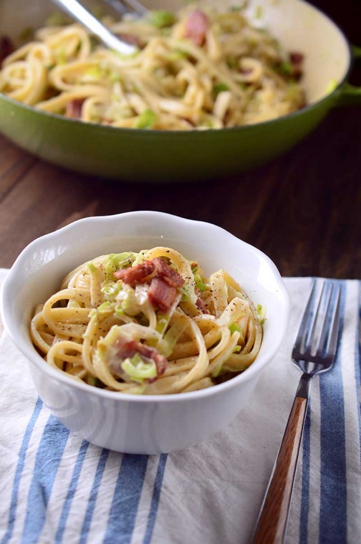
Edge to edge, the chopped leek seen at (139, 368) spans one centimetre.
Looking at the fork tine seen at (334, 326) and the chopped leek seen at (139, 368), the camera sits closer to the chopped leek.
At full length, the chopped leek seen at (139, 368) measures close to two centimetres.
A ruler laid along the cooked bacon piece seen at (142, 351) would read about three centimetres.
The distance of the cooked bacon piece seen at (142, 351) from the chopped leek seen at (139, 368) is about one centimetre.
